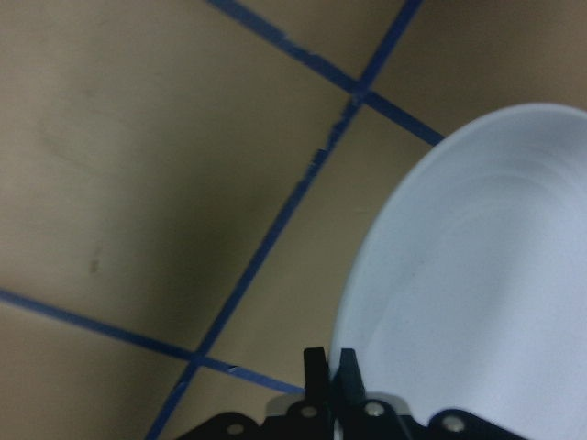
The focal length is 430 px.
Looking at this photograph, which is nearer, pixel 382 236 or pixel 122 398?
pixel 382 236

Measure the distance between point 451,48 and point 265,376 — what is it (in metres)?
0.297

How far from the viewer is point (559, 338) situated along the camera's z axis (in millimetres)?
229

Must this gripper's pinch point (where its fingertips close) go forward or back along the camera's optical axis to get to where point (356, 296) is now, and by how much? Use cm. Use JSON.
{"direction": "forward", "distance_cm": 3.0}

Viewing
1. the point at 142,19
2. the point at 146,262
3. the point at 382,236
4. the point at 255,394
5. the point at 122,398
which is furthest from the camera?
the point at 255,394

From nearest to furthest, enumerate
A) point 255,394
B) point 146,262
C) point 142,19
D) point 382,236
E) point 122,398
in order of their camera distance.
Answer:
point 382,236
point 142,19
point 146,262
point 122,398
point 255,394

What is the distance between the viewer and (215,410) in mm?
371

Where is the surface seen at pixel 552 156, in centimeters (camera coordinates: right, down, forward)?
(12.1, -3.1, 20.0)

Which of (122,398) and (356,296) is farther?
(122,398)

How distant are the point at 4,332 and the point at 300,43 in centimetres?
29.4

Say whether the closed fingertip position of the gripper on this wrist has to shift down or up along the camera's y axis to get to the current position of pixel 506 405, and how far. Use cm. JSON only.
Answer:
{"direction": "down", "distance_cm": 4.3}

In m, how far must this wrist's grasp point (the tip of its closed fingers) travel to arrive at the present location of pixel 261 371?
0.221

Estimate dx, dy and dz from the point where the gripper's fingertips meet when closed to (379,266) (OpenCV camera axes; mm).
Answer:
(26, -37, 35)

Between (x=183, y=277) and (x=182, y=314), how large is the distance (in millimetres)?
33

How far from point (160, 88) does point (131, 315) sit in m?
0.170

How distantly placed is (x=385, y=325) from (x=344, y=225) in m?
0.137

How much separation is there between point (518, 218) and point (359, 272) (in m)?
0.084

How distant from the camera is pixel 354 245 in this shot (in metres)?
0.337

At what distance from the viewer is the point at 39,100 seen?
25.9 centimetres

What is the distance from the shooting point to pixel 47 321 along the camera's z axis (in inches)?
12.31

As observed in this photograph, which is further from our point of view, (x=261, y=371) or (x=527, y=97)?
(x=261, y=371)

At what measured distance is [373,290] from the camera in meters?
0.195

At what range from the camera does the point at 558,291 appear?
22.6cm

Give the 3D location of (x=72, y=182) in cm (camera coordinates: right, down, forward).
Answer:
(-14.7, -2.6, 28.0)

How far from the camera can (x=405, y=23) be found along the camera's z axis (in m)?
0.281

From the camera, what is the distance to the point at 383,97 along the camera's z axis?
0.975 ft

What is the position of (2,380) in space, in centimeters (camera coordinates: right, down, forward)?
(-22.4, 12.2, 32.3)
